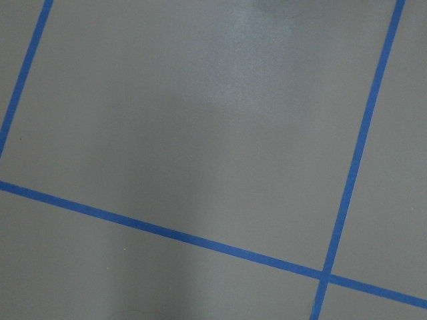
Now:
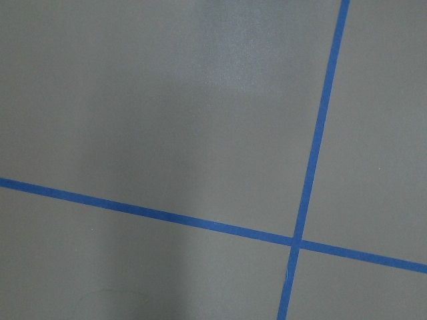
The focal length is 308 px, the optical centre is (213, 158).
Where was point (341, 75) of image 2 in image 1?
[380, 113]
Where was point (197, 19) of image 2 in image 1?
[241, 48]
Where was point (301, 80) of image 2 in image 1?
[340, 115]
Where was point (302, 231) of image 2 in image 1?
[332, 265]
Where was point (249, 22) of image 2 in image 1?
[292, 55]
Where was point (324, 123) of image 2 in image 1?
[360, 159]
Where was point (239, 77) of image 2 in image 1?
[278, 108]
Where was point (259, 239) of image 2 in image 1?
[288, 270]
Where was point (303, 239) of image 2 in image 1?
[332, 273]
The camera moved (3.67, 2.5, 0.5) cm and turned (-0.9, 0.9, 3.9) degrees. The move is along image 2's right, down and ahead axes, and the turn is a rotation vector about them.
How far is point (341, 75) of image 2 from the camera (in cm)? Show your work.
In image 1: (380, 113)
Lens distortion: small
Without the rotation = (380, 113) rotated by (0.9, -0.9, -3.9) degrees = (371, 97)
Parallax in x = 371 − 341 = 30 px
Pixels from centre = 371 − 213 = 158 px
Depth = (focal length × move right − pixels from centre × move ahead) ÷ parallax = (308 × 3.67 − 158 × 0.5) ÷ 30 = (1130.36 − 79) ÷ 30 = 1051.36 ÷ 30 = 35.0 cm
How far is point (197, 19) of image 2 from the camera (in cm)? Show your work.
In image 1: (241, 48)
Lens distortion: small
Without the rotation = (241, 48) rotated by (0.9, -0.9, -3.9) degrees = (229, 41)
Parallax in x = 229 − 197 = 32 px
Pixels from centre = 229 − 213 = 16 px
Depth = (focal length × move right − pixels from centre × move ahead) ÷ parallax = (308 × 3.67 − 16 × 0.5) ÷ 32 = (1130.36 − 8) ÷ 32 = 1122.36 ÷ 32 = 35.1 cm
